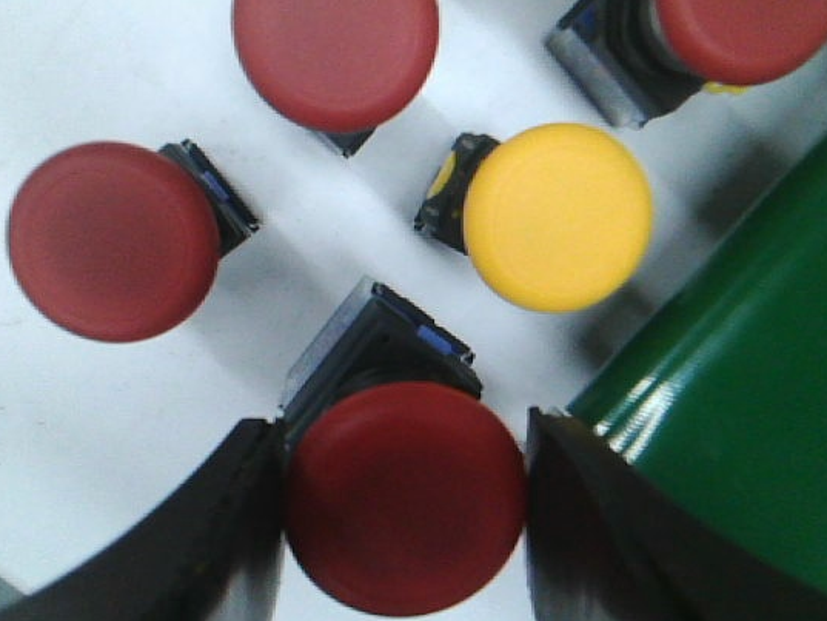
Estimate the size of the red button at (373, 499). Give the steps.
True size ≈ 3.8 cm
Endpoints: (287, 499), (524, 499)
Apparent size = 524 − 287 = 237 px
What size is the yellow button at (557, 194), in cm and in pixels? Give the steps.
True size ≈ 3.7 cm
Endpoints: (557, 124), (557, 310)
Apparent size = 310 − 124 = 186 px
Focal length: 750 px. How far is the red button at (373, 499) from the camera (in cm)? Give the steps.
Depth = focal length × true size ÷ apparent size = 750 × 3.8 ÷ 237 = 12.0 cm
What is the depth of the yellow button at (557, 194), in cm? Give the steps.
Depth = focal length × true size ÷ apparent size = 750 × 3.7 ÷ 186 = 14.9 cm
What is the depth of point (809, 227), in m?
0.163
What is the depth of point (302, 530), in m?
0.118
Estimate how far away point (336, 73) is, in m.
0.140
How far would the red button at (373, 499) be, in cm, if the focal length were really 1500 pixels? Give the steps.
Depth = focal length × true size ÷ apparent size = 1500 × 3.8 ÷ 237 = 24.1 cm
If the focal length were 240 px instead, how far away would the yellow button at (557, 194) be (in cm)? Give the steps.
Depth = focal length × true size ÷ apparent size = 240 × 3.7 ÷ 186 = 4.8 cm
